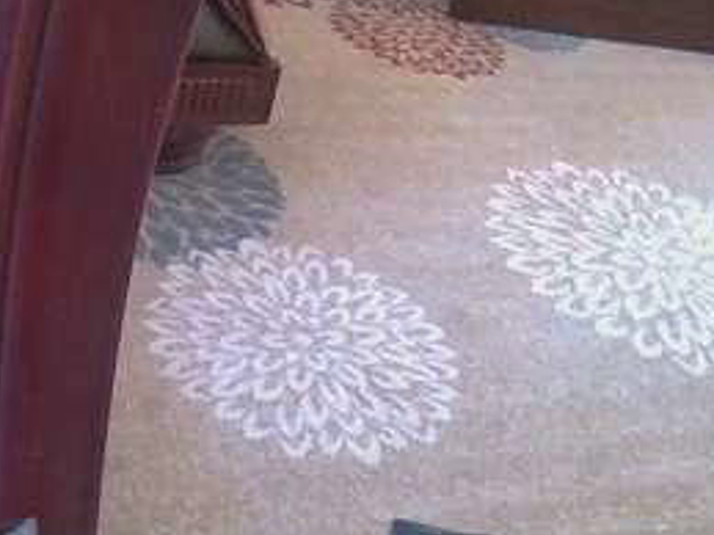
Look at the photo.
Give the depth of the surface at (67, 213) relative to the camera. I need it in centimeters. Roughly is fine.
about 44 cm

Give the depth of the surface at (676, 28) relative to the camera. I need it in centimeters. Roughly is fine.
about 209 cm

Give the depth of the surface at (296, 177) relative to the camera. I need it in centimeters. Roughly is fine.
about 138 cm

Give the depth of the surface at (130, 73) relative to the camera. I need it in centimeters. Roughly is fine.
about 40 cm

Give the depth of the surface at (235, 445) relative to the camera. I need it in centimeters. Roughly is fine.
about 97 cm

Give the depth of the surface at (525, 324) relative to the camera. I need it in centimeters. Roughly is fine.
about 126 cm

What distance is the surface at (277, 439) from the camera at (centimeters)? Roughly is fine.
about 100 cm

